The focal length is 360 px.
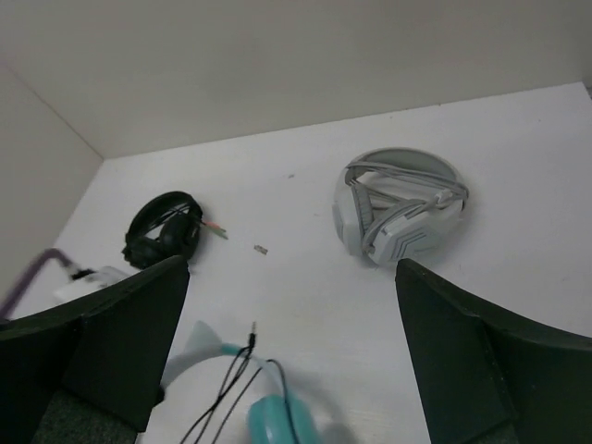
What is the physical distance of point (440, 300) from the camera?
0.10m

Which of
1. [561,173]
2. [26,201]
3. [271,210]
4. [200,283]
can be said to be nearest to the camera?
[561,173]

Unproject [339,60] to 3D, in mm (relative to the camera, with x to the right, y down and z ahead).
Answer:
(62, -284, 648)

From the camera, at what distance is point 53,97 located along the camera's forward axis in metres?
0.81

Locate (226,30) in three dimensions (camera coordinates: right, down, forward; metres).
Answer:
(-0.135, -0.327, 0.626)

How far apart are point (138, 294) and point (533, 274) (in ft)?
1.65

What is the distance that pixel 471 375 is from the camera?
0.269 ft

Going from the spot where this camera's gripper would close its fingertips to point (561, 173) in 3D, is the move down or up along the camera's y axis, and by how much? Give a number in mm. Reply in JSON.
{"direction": "up", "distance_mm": 88}

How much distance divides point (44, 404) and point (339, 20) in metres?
0.64

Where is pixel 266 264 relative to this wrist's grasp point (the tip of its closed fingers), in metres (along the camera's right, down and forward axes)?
(-0.057, 0.056, 0.461)

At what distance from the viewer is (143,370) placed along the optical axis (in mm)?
110

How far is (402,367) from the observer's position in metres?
0.45

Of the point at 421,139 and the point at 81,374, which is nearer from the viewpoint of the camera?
the point at 81,374

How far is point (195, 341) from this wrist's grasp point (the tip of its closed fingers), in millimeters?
316

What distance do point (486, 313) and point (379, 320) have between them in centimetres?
42.9

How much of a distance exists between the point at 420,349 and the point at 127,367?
0.09 meters

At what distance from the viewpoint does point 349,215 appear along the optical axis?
50.2 centimetres

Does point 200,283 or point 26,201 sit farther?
point 26,201

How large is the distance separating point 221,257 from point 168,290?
53.2 cm

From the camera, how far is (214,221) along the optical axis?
0.71 meters

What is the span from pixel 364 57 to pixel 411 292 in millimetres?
602

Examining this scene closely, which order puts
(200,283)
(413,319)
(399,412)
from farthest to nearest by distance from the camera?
(200,283), (399,412), (413,319)

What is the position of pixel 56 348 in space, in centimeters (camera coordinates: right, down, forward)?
(-4.9, 2.6, 7.2)

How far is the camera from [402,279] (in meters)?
0.14

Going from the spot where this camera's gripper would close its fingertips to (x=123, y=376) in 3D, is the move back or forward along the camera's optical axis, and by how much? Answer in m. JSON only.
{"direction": "back", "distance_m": 0.051}

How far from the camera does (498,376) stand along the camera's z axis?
0.231ft

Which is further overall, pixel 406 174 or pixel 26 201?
pixel 26 201
